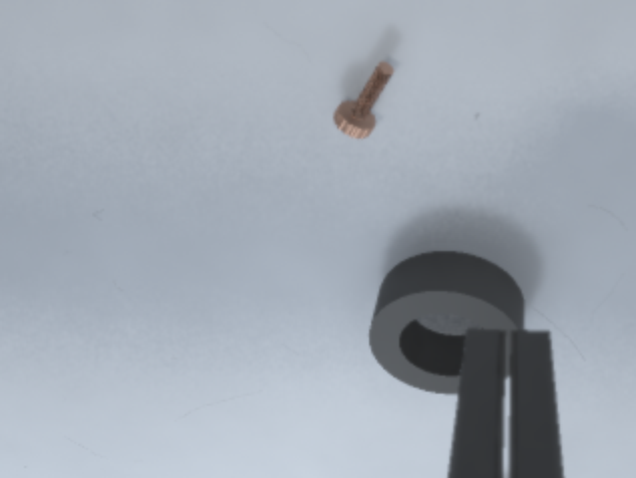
Between the bolt at (x=362, y=107) and pixel (x=426, y=454), which is at greater depth?
Answer:
pixel (x=426, y=454)
Could you estimate how far pixel (x=267, y=424) is from the camera (millimeters)? Digits only.
Answer:
349
Depth reading at pixel (x=400, y=203) (millimeters)? Digits only.
Answer:
250
